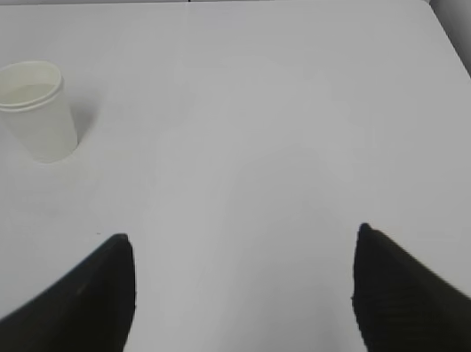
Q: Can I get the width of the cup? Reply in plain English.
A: A gripper closing on the cup needs an opening of about 6.4 cm.
